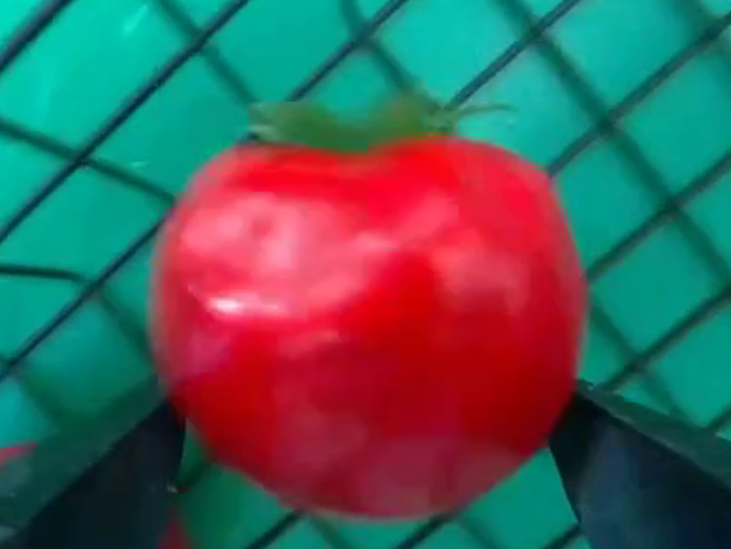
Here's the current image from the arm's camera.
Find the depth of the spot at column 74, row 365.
14.1 cm
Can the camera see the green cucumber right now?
No
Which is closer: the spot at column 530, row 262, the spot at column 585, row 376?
The spot at column 530, row 262
